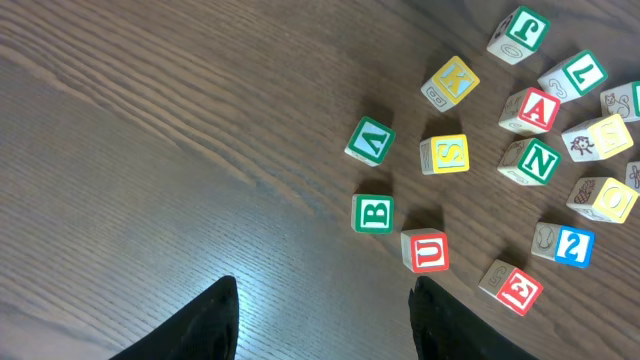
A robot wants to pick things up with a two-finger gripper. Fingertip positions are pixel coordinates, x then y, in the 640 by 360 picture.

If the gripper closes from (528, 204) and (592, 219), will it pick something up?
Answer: No

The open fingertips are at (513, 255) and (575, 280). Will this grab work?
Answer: No

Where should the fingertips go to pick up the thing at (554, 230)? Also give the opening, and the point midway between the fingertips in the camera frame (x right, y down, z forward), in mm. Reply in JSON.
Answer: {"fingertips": [[548, 266], [558, 217]], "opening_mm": 44, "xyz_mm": [206, 54, 286]}

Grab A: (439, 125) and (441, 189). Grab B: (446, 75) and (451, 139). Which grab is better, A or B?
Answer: A

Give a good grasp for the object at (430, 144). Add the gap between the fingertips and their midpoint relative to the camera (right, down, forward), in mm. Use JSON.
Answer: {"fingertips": [[434, 120], [445, 192]], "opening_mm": 64, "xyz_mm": [104, -22, 285]}

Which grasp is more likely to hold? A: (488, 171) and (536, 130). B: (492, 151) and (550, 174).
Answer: B

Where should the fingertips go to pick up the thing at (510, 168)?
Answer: [[483, 173], [558, 173]]

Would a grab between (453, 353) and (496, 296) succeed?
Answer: No

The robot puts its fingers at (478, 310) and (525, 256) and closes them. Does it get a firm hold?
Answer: Yes

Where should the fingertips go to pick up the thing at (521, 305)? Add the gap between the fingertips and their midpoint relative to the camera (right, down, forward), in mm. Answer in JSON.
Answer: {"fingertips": [[490, 250], [514, 316]], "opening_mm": 63, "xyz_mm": [159, 91, 284]}

